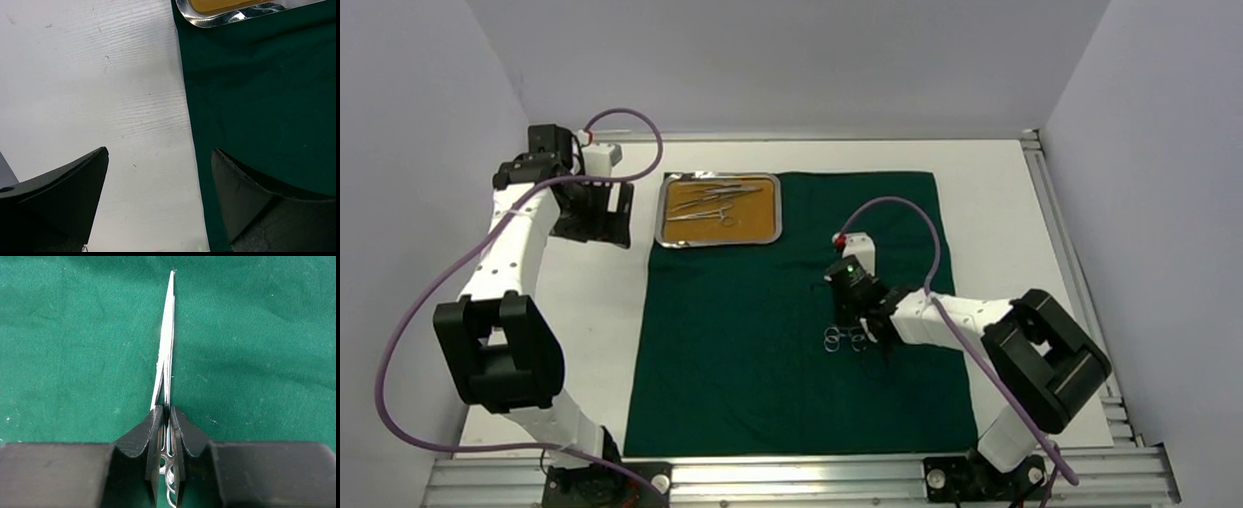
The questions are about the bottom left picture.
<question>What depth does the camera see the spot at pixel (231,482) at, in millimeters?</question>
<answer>Close to 30 millimeters.</answer>
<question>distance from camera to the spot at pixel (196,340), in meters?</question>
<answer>That's 0.146 meters.</answer>
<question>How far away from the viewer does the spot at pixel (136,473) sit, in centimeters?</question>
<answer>5.3 centimeters from the camera.</answer>
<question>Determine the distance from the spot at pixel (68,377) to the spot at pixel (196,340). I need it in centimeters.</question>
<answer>It comes to 9.8 centimeters.</answer>
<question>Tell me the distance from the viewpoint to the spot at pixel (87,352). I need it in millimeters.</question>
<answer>About 151 millimeters from the camera.</answer>
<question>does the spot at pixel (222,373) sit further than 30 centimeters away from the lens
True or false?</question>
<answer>false</answer>
